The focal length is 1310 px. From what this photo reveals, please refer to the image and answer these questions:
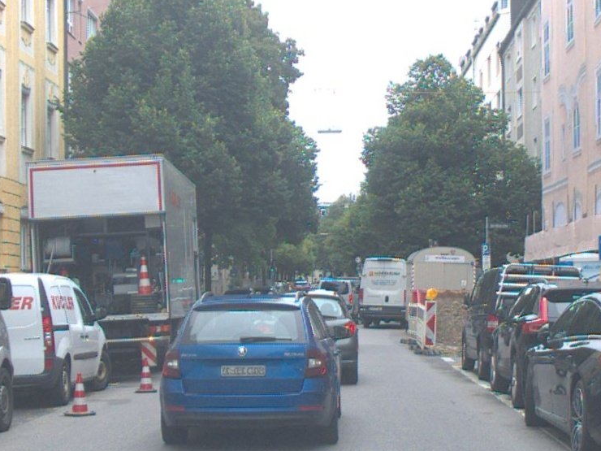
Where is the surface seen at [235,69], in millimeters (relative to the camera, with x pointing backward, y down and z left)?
(-43055, -4858, 2123)

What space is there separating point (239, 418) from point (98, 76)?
32.5 m

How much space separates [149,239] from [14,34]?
16217 millimetres

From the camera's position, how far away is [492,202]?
58444 mm

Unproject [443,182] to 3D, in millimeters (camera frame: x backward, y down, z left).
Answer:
(-56781, -1772, -6192)

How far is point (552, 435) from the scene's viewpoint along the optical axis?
1380cm

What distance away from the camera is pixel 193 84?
4161 cm

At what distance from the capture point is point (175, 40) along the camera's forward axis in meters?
43.0

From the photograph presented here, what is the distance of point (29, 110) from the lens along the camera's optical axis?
43195mm

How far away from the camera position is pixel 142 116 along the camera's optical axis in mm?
41160

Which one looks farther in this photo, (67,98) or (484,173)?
(484,173)

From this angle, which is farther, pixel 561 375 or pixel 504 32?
pixel 504 32

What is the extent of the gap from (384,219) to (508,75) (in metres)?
18.7

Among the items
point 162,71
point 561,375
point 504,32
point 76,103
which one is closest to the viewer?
point 561,375

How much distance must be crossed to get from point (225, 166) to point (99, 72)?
17.9ft

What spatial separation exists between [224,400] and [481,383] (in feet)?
34.5

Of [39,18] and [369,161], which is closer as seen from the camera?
[39,18]

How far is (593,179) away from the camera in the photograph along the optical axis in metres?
41.0

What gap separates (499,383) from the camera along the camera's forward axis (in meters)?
19.8

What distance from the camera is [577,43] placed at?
43.0 meters

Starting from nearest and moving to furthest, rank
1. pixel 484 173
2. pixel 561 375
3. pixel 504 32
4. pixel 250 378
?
1. pixel 250 378
2. pixel 561 375
3. pixel 484 173
4. pixel 504 32

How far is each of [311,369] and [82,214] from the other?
42.7 feet

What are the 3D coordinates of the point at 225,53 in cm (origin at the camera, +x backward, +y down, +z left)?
(-4297, -533, 244)
